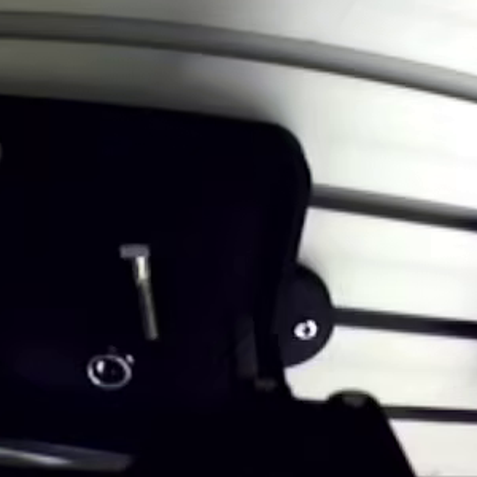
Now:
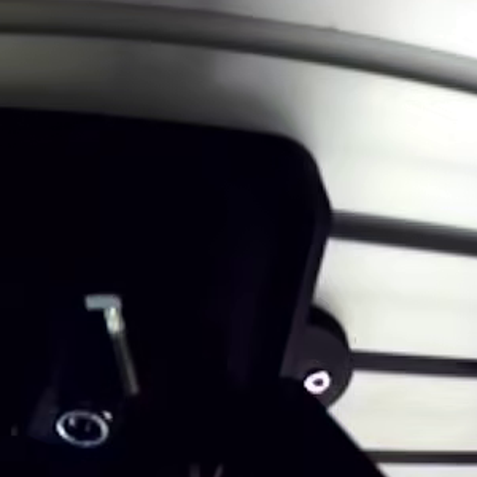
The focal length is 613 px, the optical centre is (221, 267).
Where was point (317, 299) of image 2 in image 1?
[301, 259]
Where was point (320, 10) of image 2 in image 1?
[305, 27]
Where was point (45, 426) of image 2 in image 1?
[77, 370]
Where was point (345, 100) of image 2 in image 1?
[325, 97]
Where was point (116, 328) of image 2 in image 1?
[142, 276]
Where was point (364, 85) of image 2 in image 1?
[341, 85]
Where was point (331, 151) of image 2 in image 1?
[314, 137]
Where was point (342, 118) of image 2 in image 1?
[323, 111]
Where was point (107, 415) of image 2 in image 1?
[129, 358]
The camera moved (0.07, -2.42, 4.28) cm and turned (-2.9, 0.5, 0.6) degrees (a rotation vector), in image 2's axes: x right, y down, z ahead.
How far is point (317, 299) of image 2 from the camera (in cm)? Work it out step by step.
Same point in image 1: (301, 259)
Lens distortion: small
With the camera's turn undone = (301, 259) rotated by (2.9, -0.5, -0.6) degrees = (295, 227)
Parallax in y = 227 - 299 = -72 px
Pixels from centre = 227 - 267 = -40 px
Depth = (focal length * move down - pixels from centre * move ahead) / parallax = (613 * (-2.42) - (-40) * 4.28) / (-72) = (-1483.46 - (-171.2)) / (-72) = -1312.26 / (-72) = 18.2 cm
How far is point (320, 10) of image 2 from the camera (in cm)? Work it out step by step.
Same point in image 1: (305, 27)
Lens distortion: too large to triangulate
Depth by eye ≈ 13.9 cm
